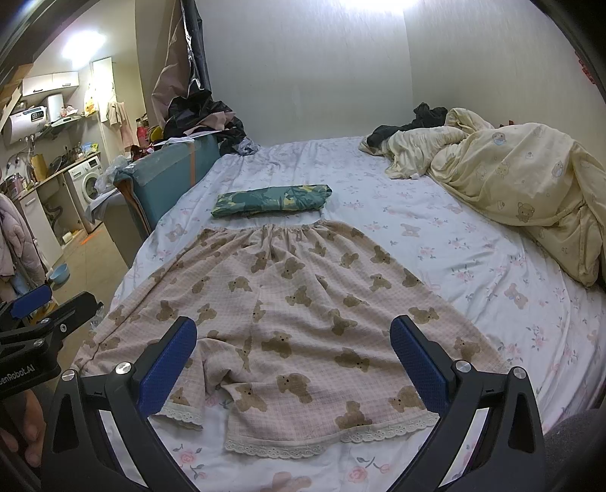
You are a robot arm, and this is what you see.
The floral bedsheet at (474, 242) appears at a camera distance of 41.9 cm.
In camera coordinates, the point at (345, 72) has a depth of 128.9 cm.
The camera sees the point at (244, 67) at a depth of 123.7 cm.
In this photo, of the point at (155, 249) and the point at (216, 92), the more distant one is the point at (216, 92).
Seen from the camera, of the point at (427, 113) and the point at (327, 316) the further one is the point at (427, 113).
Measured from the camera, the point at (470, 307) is 28.5 cm away.
